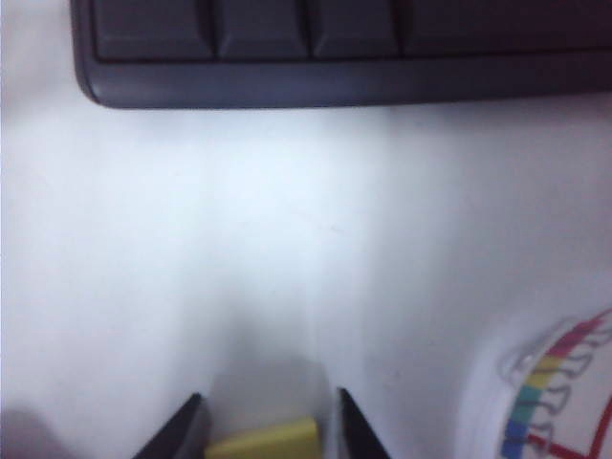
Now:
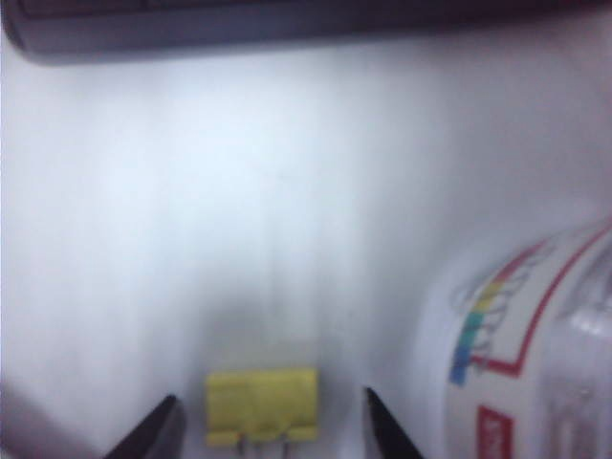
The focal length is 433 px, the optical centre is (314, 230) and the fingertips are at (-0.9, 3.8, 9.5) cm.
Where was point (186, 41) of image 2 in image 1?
[250, 96]
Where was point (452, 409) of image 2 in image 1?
out of view
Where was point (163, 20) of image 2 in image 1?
[230, 74]
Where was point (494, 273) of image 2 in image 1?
[547, 345]
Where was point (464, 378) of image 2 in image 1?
[520, 456]
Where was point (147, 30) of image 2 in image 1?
[213, 82]
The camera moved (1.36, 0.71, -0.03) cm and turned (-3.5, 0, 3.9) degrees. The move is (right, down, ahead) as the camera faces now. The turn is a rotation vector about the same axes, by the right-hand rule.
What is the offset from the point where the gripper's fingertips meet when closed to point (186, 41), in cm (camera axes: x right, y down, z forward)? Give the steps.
Same point in image 1: (250, 96)
Lens distortion: small
Corrected for the turn = (250, 96) rotated by (3.5, 0, -3.9) degrees = (239, 71)
Shift in x = 239 - 186 = 53 px
Pixels from centre = 239 - 314 = -75 px
Depth = (focal length × move right - pixels from centre × move ahead) / shift = (433 × 1.36 - (-75) × (-0.03)) / 53 = (588.88 - 2.25) / 53 = 586.63 / 53 = 11.1 cm
Right of the camera = (x - centre x) × depth / focal length = (186 - 314) × 11.1 / 433 = -3.3 cm
Down from the camera = (y - centre y) × depth / focal length = (41 - 230) × 11.1 / 433 = -4.8 cm
From the fingertips = (right, down, depth) - fingertips = (-3.3, -4.8, 11.1) - (-0.9, 3.8, 9.5) = (-2.4, -8.6, 1.6) cm
If I closed now, would that point be between the fingertips? no
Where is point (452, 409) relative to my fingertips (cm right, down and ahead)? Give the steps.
Same point in image 1: out of view, so can't triangulate
Estimated depth ≈ 9.6 cm
Right of the camera = (x - centre x) × depth / focal length = (452 - 314) × 9.6 / 433 = 3.1 cm
Down from the camera = (y - centre y) × depth / focal length = (409 - 230) × 9.6 / 433 = 4.0 cm
From the fingertips = (right, down, depth) - fingertips = (3.1, 4.0, 9.6) - (-0.9, 3.8, 9.5) = (4.0, 0.2, 0.1) cm
If I closed now, would that point be between the fingertips? maybe
